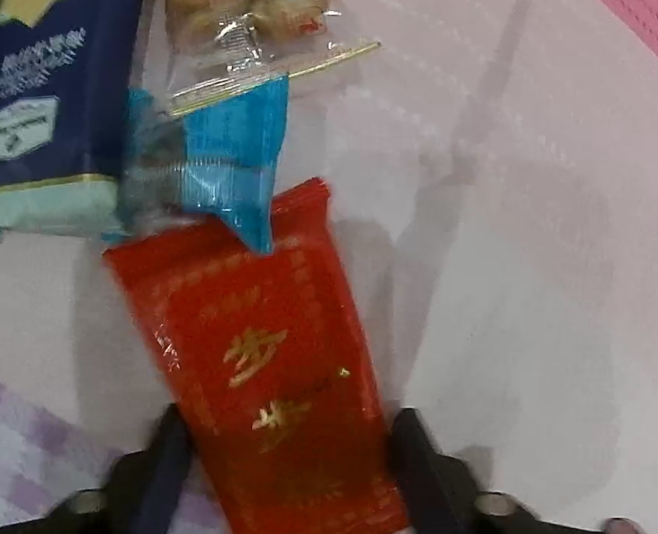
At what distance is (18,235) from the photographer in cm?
11.2

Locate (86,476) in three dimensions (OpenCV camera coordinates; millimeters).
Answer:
(-73, 63, 111)

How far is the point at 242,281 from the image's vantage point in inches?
4.32

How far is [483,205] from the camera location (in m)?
0.14

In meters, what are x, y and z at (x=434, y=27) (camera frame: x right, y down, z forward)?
(0.038, -0.084, 0.139)

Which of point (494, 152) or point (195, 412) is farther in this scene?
point (494, 152)

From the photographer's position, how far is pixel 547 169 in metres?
0.14

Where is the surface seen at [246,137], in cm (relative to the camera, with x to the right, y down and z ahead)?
(-1.9, -3.0, 10.0)

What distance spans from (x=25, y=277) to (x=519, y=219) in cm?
15.7

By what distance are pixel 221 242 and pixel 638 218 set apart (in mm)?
160

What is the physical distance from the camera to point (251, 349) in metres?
0.11

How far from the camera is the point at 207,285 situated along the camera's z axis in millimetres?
108

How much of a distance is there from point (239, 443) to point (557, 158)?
5.56 inches

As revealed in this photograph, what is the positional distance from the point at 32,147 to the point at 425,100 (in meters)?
0.12

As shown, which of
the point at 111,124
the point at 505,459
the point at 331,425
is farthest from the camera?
the point at 505,459

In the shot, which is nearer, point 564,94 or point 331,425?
point 331,425

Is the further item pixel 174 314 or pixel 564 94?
pixel 564 94

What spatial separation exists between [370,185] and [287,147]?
2.6cm

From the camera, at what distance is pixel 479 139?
0.14 m

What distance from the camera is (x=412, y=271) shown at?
13.2 centimetres

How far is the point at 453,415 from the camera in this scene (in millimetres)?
133

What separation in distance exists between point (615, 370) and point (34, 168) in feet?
0.66

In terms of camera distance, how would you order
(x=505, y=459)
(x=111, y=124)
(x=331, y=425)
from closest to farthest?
(x=111, y=124) < (x=331, y=425) < (x=505, y=459)
